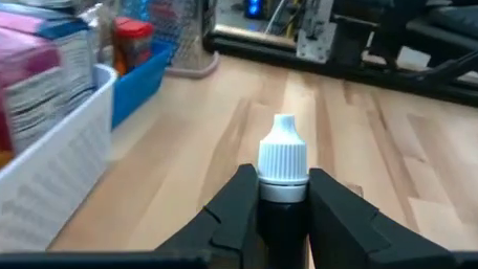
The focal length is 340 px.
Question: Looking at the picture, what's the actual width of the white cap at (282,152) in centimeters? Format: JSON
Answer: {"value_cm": 1.4}

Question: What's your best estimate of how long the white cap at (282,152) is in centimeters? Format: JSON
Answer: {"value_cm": 2.7}

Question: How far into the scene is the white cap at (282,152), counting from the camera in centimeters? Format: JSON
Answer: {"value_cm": 9.8}

